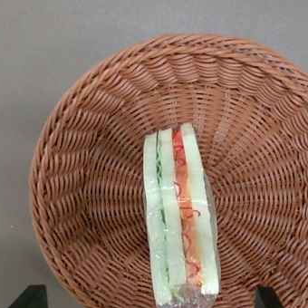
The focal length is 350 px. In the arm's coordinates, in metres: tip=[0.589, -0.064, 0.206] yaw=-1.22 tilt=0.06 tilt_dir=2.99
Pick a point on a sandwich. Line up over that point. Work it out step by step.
Sandwich: at (178, 219)
Going straight down, the gripper lands at: (167, 216)
Gap right in the picture ≈ 0.008 m
Gap up in the picture ≈ -0.003 m
Picture right, in the arm's axes = (cos(yaw), sin(yaw)) = (cos(-1.22), sin(-1.22)) = (0.344, -0.939)
Picture up, in the arm's axes = (-sin(yaw), cos(yaw)) = (0.939, 0.344)
Move = gap right × picture right + gap up × picture up = 0.008 × (0.344, -0.939) + (-0.003) × (0.939, 0.344) = (0.000, -0.009) m
Goal = tip + move = (0.589, -0.064) + (0.000, -0.009) = (0.589, -0.073) m
Length of the move = √(0.000² + (-0.009)²) = 0.009 m
Lined up before the move (within 0.02 m)? 0.009 < 0.02, so yes
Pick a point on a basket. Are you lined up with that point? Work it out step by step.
Basket: at (285, 138)
Going straight down, the gripper lands at: (167, 216)
Gap right in the picture ≈ 0.110 m
Gap up in the picture ≈ 0.049 m
Picture right, in the arm's axes = (cos(yaw), sin(yaw)) = (cos(-1.22), sin(-1.22)) = (0.344, -0.939)
Picture up, in the arm's axes = (-sin(yaw), cos(yaw)) = (0.939, 0.344)
Move = gap right × picture right + gap up × picture up = 0.110 × (0.344, -0.939) + 0.049 × (0.939, 0.344) = (0.084, -0.086) m
Goal = tip + move = (0.589, -0.064) + (0.084, -0.086) = (0.673, -0.150) m
Length of the move = √(0.084² + (-0.086)²) = 0.120 m
Lined up (within 0.02 m)? 0.120 ≥ 0.02, so no
